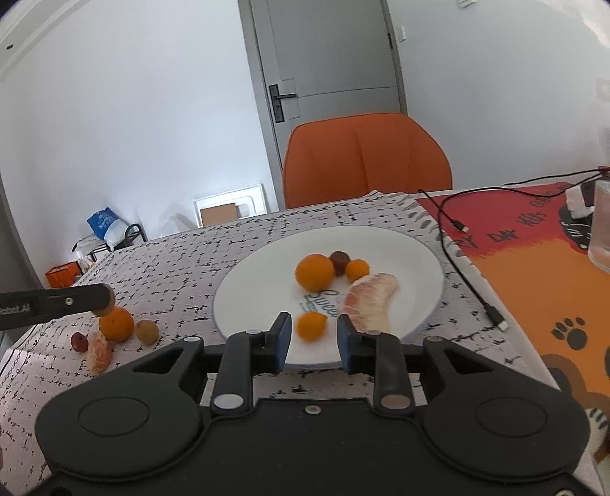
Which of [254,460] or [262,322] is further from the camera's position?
[262,322]

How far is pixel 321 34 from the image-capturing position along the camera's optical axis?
132.8cm

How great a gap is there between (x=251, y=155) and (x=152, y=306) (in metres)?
1.501

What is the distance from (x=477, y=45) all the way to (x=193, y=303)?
115.4 cm

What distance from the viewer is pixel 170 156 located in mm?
1604

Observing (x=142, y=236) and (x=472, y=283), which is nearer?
(x=472, y=283)

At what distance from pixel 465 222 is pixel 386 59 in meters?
1.538

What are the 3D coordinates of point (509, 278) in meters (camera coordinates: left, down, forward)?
(-0.217, 0.030, 0.260)

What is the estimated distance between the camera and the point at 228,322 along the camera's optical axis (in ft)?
0.746

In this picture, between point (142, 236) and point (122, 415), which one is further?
point (142, 236)

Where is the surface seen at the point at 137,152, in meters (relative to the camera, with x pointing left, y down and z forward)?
(1.186, -0.666, 1.563)

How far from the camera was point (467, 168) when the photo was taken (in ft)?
3.546

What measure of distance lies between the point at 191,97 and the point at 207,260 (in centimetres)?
153.7

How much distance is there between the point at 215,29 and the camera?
49.61 inches

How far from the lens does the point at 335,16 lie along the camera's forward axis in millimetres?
1275

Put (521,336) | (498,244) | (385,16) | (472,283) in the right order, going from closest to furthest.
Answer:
(521,336) < (472,283) < (498,244) < (385,16)

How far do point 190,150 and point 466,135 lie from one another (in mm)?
1548

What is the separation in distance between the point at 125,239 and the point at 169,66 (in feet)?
3.869

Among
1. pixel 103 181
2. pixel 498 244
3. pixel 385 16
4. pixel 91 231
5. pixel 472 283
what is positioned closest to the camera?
pixel 472 283

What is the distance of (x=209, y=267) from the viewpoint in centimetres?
38.5

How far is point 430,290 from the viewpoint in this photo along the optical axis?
0.220m

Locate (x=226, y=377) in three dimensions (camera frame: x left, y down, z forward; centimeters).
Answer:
(2.3, 3.3, 6.6)

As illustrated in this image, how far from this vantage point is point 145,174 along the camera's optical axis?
1.640 meters
